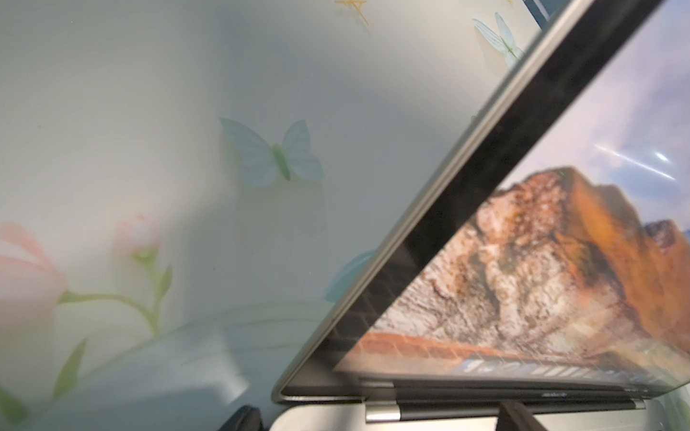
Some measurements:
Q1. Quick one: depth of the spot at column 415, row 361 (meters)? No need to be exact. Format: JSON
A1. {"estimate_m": 0.10}

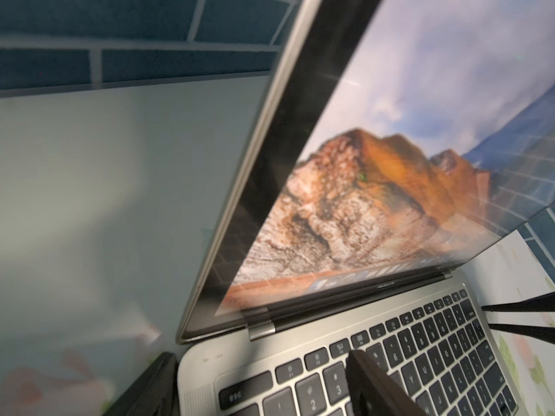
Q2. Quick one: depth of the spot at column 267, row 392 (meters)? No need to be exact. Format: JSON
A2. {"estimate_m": 0.10}

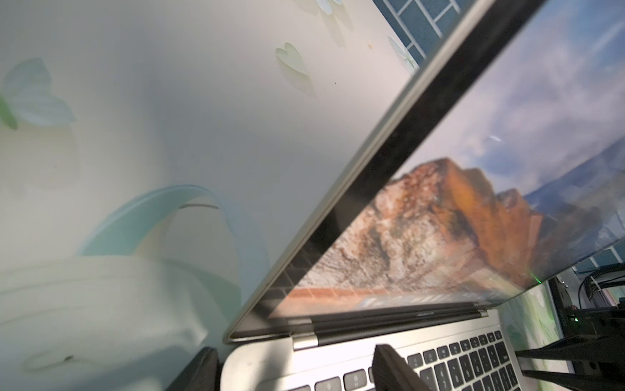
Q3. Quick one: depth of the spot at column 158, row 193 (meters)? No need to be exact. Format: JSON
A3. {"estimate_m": 0.10}

